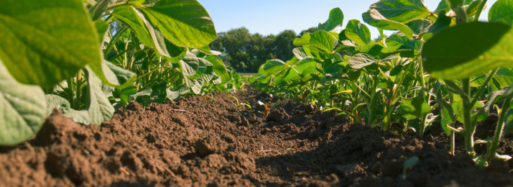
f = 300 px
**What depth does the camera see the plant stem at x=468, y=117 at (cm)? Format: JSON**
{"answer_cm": 43.0}

